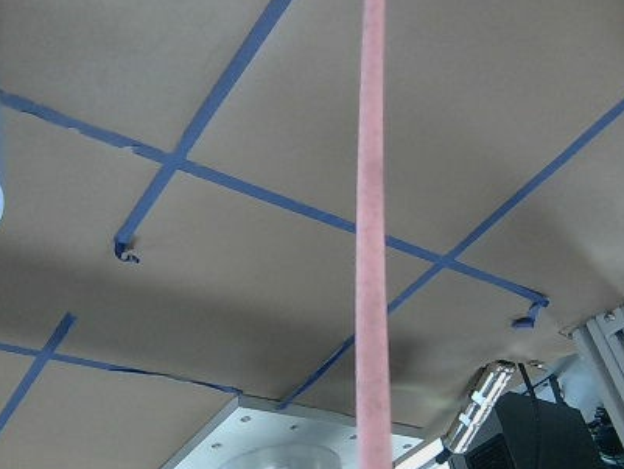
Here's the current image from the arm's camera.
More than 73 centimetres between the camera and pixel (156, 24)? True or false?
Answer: False.
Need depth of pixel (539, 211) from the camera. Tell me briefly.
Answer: 56.6 centimetres or so.
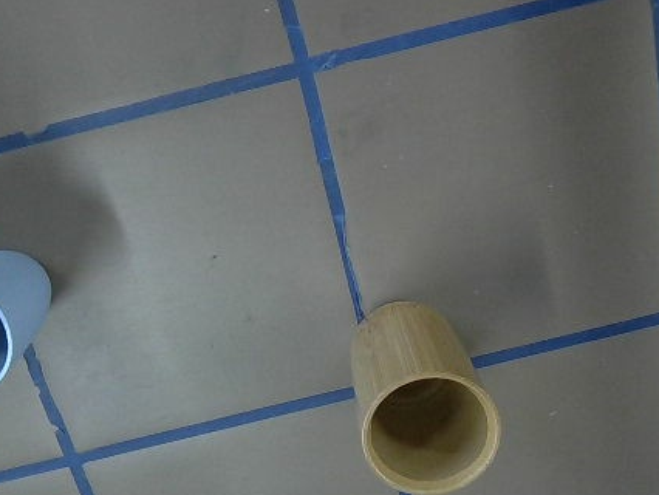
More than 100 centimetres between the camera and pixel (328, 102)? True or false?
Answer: False.
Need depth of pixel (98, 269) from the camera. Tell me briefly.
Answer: 51.4 centimetres or so.
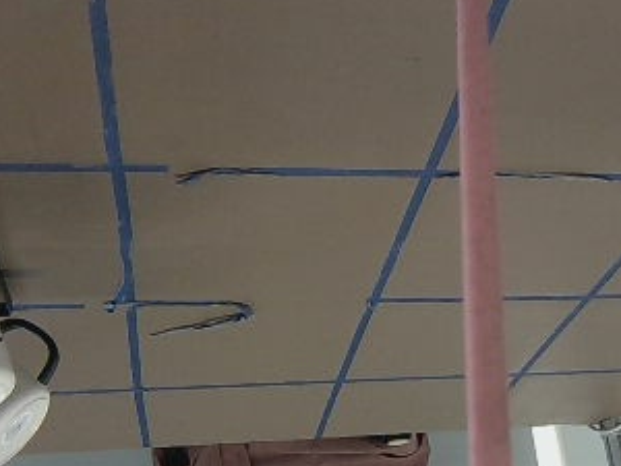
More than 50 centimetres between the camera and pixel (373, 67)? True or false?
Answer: True.
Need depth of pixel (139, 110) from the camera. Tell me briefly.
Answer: 67.1 centimetres or so.
